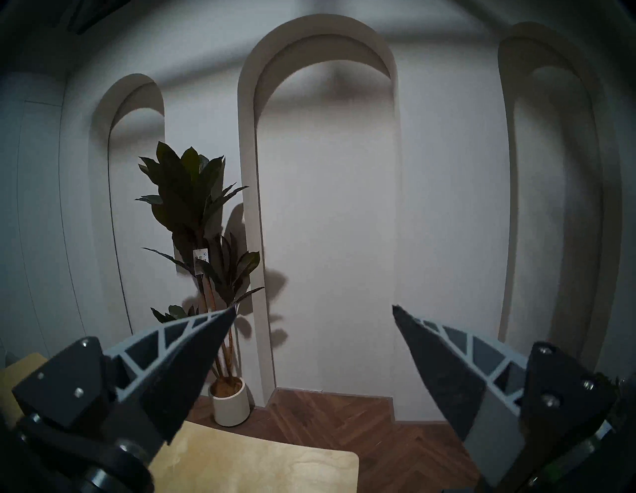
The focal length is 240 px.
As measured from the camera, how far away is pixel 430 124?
3.329 ft

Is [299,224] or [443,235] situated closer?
[443,235]

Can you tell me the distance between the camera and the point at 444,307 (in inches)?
44.16

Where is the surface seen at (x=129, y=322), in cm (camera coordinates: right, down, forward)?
(-156.0, 63.1, 184.3)

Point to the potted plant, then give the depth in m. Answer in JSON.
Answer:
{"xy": [199, 220], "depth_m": 1.150}

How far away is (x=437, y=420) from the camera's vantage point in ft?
3.971

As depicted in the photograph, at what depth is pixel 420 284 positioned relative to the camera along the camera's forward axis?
1130mm

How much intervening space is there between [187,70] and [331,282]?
149.4cm

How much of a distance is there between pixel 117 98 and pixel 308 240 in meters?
1.781

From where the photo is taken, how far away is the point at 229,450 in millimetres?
409

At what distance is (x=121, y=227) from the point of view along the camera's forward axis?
169.7 cm

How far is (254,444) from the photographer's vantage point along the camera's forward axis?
0.427 metres

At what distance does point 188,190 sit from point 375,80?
1098mm

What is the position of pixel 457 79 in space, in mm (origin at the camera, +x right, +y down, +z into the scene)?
(645, -767, 953)

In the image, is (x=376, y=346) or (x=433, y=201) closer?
(x=433, y=201)

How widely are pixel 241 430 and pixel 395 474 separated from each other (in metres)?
0.845

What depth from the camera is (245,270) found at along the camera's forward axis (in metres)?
1.254

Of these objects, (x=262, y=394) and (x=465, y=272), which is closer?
(x=465, y=272)
